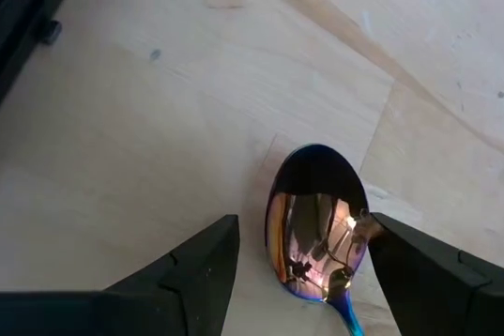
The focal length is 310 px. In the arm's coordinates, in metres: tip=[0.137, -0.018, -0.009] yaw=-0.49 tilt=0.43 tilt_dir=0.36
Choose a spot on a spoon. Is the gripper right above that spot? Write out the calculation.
Spoon: pixel (318, 222)
Spot straight below the gripper: (300, 223)
Offset right in the image ≈ 0.004 m
Offset up in the image ≈ 0.001 m
Image right, in the arm's axes = (cos(yaw), sin(yaw)) = (cos(-0.49), sin(-0.49)) = (0.882, -0.471)
Image up, in the arm's axes = (-sin(yaw), cos(yaw)) = (0.471, 0.882)
Move = offset right * image right + offset up * image up = 0.004 * (0.882, -0.471) + 0.001 * (0.471, 0.882) = (0.004, -0.001) m
Target = tip + move = (0.137, -0.018) + (0.004, -0.001) = (0.141, -0.019) m
Distance to move = sqrt(0.004^2 + (-0.001)^2) = 0.004 m
Lined up (within 0.02 m)? 0.004 < 0.02, so yes
